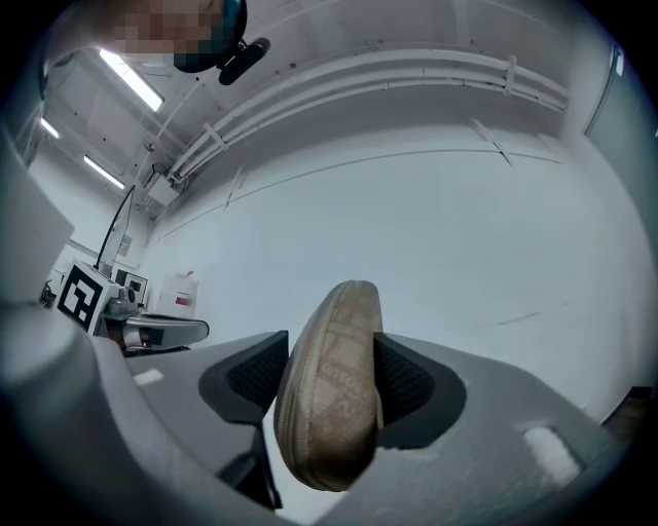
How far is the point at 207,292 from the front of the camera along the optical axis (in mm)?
1023

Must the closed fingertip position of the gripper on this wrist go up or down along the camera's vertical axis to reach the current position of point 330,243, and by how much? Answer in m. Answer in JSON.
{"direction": "up", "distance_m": 0.137}

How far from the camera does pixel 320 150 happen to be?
3.918 ft

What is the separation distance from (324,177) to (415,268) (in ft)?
2.720

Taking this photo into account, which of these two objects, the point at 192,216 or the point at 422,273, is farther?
the point at 192,216

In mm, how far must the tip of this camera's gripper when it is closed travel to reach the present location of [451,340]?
662

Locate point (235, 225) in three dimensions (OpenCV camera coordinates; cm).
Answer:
(-77.6, -28.6, 116.2)

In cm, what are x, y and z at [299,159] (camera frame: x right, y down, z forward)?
(-26.7, -89.8, 123.9)

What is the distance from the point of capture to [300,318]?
717 millimetres

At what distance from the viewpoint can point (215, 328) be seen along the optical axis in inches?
34.43

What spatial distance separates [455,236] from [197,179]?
3913 mm

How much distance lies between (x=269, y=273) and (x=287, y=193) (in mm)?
604

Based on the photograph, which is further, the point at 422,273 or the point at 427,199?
the point at 427,199

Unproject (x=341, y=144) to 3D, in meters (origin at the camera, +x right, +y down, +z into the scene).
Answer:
(0.104, -0.979, 1.137)

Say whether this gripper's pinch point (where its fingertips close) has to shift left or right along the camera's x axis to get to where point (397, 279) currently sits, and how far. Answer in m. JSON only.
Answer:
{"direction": "right", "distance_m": 0.300}

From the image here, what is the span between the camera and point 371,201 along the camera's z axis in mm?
810

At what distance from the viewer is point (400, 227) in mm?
708

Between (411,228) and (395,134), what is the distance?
0.931 metres

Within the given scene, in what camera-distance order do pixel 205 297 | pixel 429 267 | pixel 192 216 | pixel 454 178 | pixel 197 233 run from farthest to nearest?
pixel 192 216 → pixel 197 233 → pixel 205 297 → pixel 454 178 → pixel 429 267

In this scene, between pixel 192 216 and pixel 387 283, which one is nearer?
pixel 387 283

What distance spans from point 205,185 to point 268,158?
148.0 cm

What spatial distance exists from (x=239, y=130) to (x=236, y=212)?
846mm

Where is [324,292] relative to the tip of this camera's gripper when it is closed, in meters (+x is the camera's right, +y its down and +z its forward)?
(-0.017, 0.101, 0.620)

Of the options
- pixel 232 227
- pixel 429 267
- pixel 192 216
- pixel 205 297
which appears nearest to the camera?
pixel 429 267

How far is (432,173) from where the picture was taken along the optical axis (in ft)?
2.431

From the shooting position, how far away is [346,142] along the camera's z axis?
1128 millimetres

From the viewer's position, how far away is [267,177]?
1293 mm
